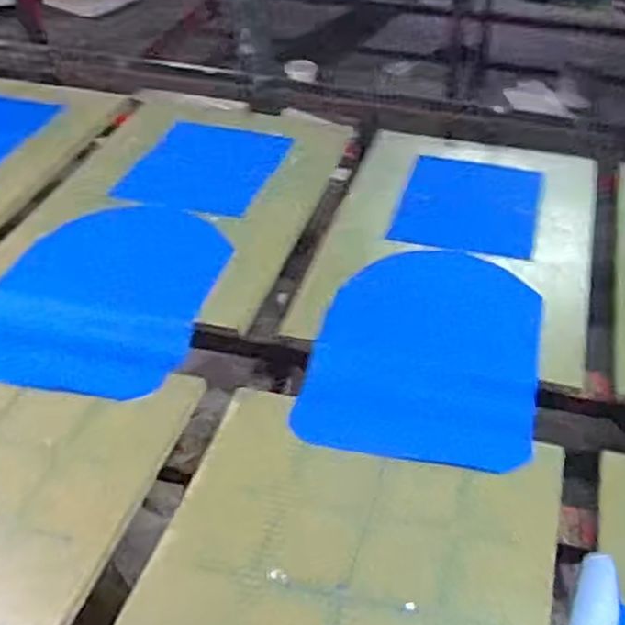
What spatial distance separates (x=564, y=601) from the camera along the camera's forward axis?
0.718 meters

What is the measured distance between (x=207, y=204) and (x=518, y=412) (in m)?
0.705

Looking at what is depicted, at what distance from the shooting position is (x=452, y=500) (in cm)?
86.5

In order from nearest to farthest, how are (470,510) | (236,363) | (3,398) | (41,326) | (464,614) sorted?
(464,614) < (470,510) < (3,398) < (41,326) < (236,363)

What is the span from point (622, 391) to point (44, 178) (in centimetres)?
109.8

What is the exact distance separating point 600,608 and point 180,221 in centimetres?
94.5

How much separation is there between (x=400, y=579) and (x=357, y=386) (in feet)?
0.975

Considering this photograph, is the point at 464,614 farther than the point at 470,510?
No

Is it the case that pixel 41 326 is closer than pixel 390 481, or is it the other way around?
pixel 390 481

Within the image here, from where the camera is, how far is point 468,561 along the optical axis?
0.807 meters

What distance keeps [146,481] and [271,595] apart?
228 mm

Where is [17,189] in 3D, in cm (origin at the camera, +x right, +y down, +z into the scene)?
(-50.9, -21.2, 141.8)

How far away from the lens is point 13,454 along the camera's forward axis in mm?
951

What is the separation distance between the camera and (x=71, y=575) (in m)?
0.826

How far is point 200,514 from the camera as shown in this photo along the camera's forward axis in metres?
0.867

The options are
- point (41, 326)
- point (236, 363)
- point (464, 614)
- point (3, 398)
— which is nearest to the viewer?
point (464, 614)

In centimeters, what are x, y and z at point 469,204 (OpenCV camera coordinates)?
(27.6, -18.5, 125.1)

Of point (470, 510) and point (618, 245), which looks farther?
point (618, 245)

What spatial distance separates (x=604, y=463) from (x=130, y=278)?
78.2 centimetres

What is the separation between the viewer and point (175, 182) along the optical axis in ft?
4.686

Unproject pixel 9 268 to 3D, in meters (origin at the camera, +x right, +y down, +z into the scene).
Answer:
(-0.471, -0.064, 1.267)

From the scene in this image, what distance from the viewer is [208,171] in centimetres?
145.0

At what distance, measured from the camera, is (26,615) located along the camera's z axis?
0.802 meters
